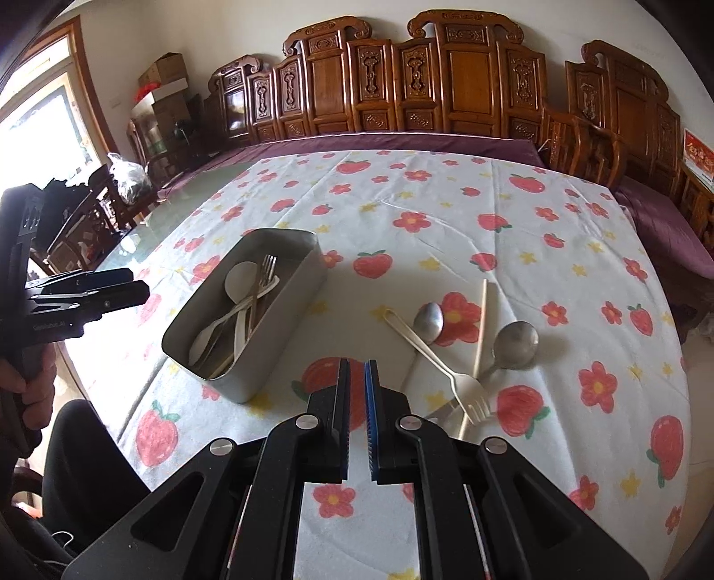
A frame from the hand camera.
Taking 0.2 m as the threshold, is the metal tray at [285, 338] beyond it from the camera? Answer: Yep
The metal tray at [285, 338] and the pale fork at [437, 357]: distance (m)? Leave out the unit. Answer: 0.155
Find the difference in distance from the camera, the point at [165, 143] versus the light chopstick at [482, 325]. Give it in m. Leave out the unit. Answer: 1.081
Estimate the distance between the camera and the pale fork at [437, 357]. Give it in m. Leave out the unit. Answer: 0.240
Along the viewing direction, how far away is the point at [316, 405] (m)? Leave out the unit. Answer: 0.091
